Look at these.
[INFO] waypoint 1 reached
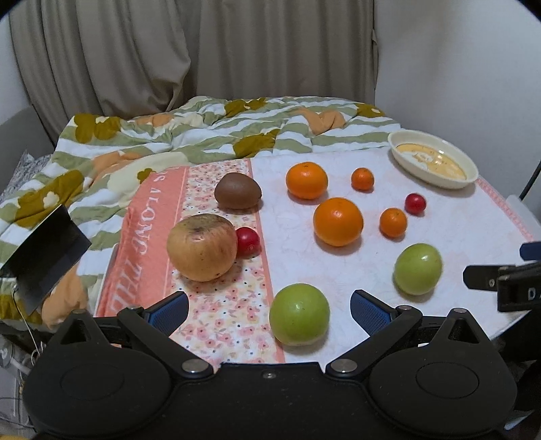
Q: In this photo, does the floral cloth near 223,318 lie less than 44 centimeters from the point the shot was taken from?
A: yes
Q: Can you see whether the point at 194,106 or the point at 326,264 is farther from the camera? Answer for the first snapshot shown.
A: the point at 194,106
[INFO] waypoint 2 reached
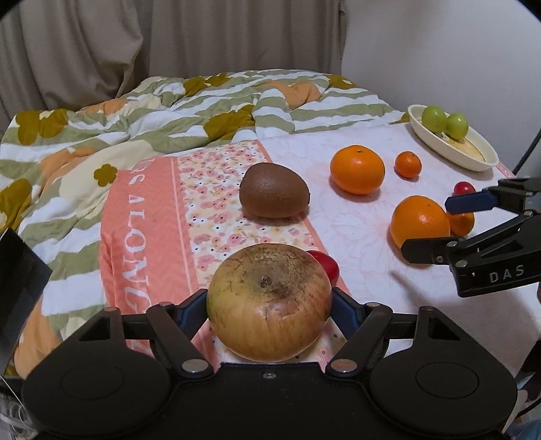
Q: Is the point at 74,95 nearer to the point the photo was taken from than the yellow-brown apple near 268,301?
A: no
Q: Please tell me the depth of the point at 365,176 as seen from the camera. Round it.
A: 23 centimeters
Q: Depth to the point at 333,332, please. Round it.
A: 17 centimeters
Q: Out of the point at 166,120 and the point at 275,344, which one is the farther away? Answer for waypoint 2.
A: the point at 166,120
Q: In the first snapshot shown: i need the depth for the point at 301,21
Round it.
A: 102 centimeters
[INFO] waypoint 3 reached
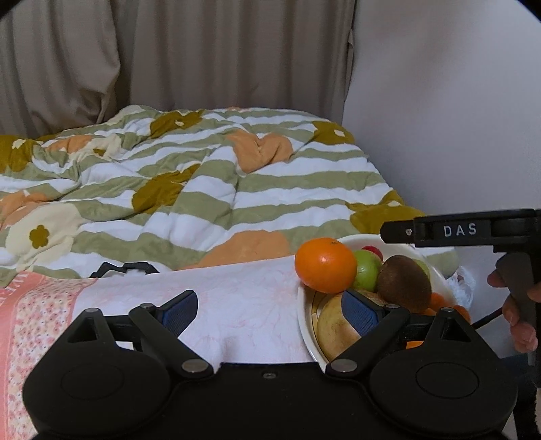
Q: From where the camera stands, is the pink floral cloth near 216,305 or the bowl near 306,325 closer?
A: the bowl
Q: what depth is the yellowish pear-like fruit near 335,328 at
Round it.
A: 19 centimeters
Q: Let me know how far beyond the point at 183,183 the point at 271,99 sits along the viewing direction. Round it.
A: 56 centimeters
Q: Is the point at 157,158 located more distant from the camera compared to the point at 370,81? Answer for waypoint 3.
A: no
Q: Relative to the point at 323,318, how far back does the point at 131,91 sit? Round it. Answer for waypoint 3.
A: 73 centimeters
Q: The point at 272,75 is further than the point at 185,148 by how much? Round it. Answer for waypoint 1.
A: 42 centimeters
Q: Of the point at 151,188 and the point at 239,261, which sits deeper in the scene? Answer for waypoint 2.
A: the point at 151,188
